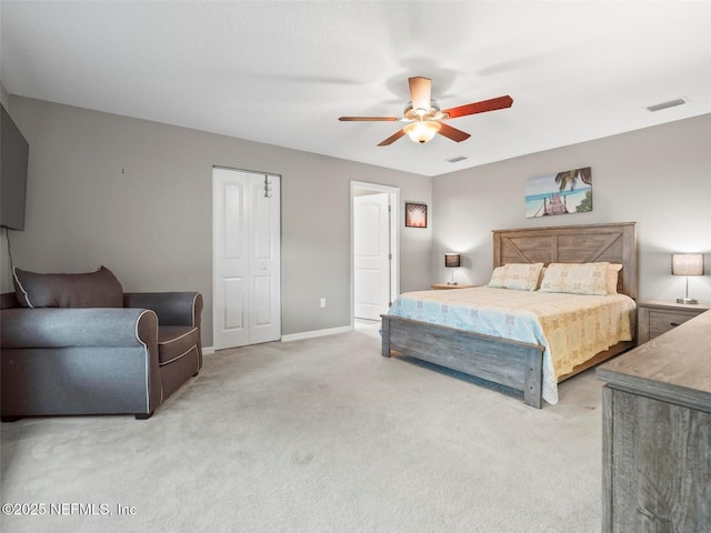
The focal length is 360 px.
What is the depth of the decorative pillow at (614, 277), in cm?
385.2
